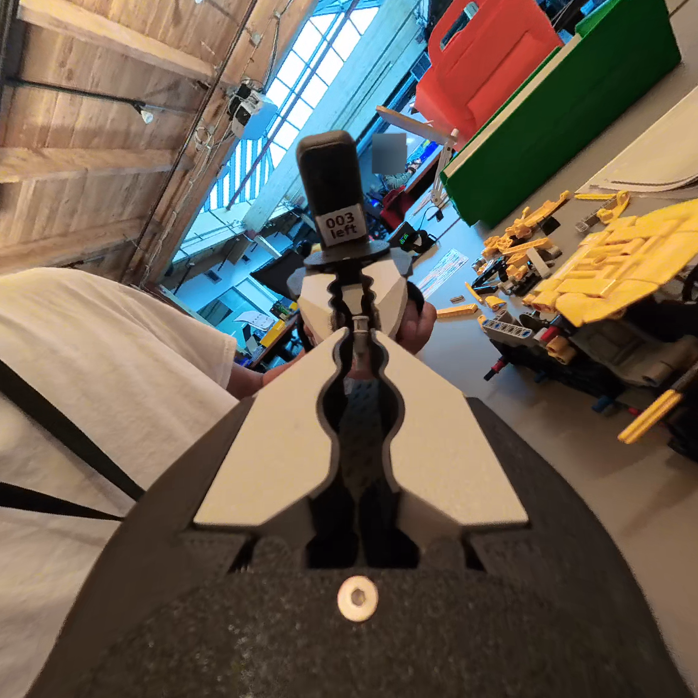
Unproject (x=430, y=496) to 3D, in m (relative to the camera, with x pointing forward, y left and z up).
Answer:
(0.066, -0.017, -0.030)

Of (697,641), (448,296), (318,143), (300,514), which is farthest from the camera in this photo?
(448,296)

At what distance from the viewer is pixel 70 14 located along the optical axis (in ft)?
8.816

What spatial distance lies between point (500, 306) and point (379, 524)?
23.6cm

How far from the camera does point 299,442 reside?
3.17 inches

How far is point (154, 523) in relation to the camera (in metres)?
0.064

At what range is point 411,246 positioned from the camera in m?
0.831

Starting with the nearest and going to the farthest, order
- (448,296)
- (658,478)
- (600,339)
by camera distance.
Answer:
(658,478) → (600,339) → (448,296)

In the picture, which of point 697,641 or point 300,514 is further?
point 697,641

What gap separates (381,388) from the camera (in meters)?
0.105

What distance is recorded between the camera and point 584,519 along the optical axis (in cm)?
6.0

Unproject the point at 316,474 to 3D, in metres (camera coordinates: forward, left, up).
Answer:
(0.072, 0.007, -0.028)

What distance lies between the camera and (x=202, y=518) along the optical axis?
2.53 inches

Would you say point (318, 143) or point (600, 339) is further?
point (318, 143)

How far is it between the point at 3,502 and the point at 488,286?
43.4cm

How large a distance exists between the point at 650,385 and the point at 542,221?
12.08 inches

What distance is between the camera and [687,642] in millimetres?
93

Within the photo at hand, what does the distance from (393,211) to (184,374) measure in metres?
3.196

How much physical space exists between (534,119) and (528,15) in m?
0.650

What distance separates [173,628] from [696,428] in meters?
0.160

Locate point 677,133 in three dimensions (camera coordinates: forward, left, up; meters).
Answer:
(0.292, -0.290, 0.189)

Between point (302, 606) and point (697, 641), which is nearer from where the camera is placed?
point (302, 606)

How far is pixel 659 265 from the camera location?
0.120 metres
